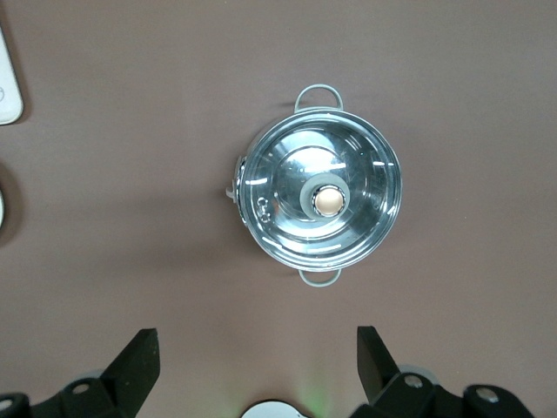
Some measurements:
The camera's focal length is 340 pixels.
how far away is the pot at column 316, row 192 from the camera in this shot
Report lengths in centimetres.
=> 44.7 centimetres.
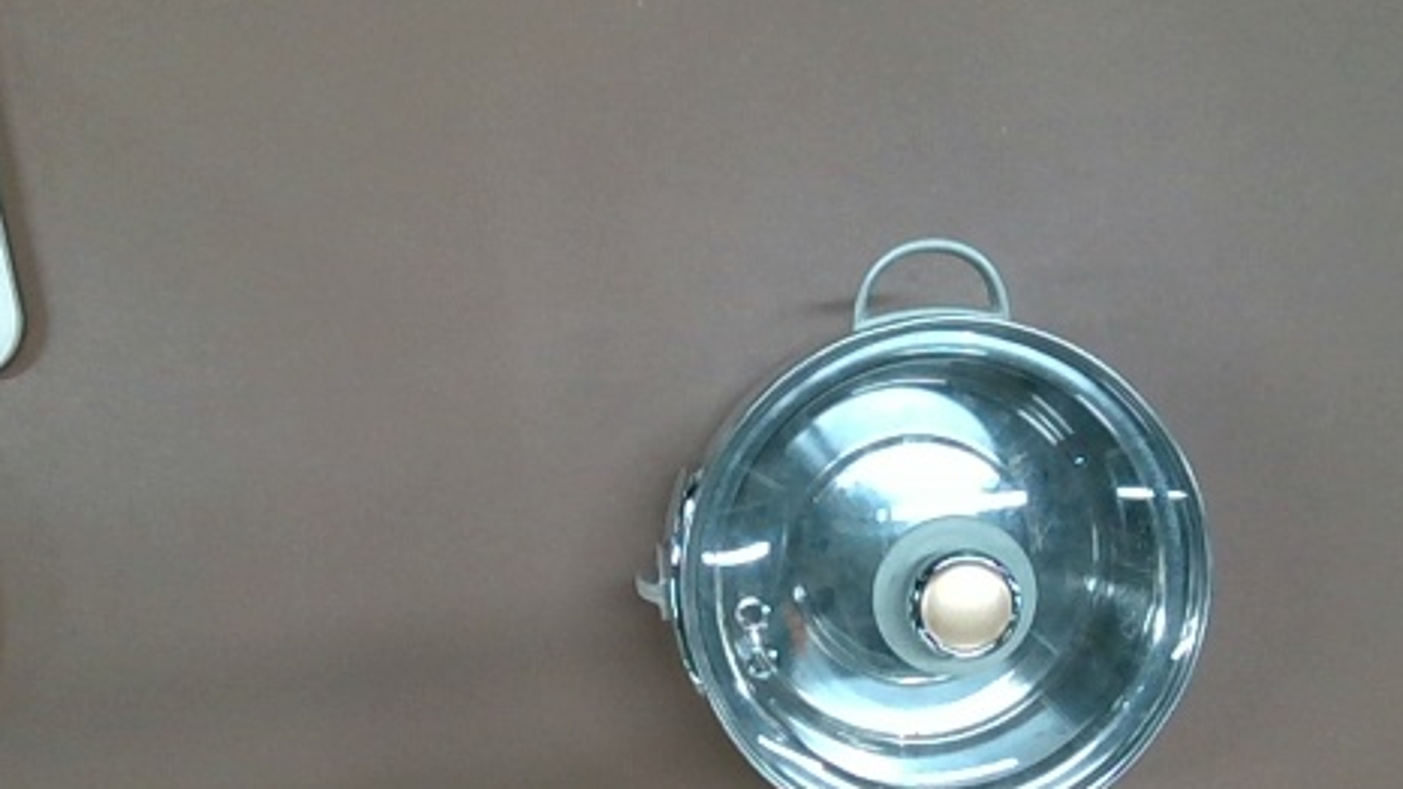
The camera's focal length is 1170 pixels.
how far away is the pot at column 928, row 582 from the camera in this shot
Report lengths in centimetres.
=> 47.9 centimetres.
